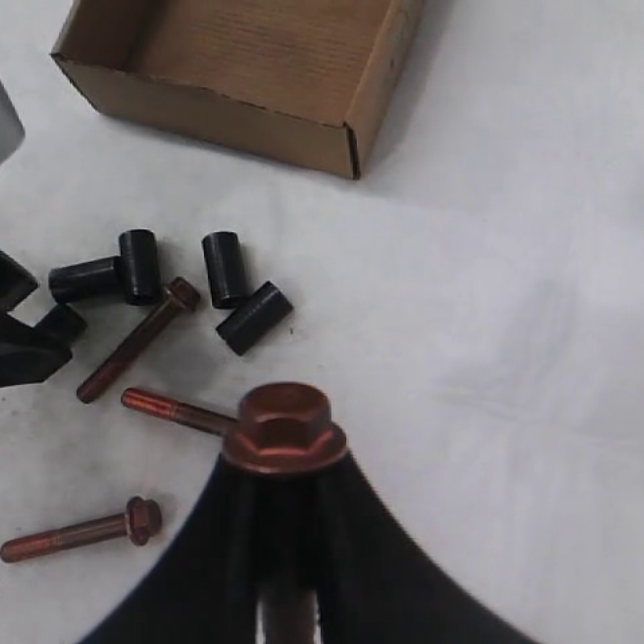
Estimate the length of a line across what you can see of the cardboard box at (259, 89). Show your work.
Real size ≈ 15.6 cm
Edges: (77, 89), (393, 89)
Size in the image = 393 - 77 = 316 px
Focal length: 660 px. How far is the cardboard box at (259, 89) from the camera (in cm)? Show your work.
Depth = focal length · real size / size in the image = 660 · 15.6 / 316 = 32.6 cm
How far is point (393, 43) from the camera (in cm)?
29.6
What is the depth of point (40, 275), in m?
0.339
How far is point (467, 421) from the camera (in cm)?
28.6
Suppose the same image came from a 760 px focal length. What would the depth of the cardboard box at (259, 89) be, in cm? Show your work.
Depth = focal length · real size / size in the image = 760 · 15.6 / 316 = 37.5 cm
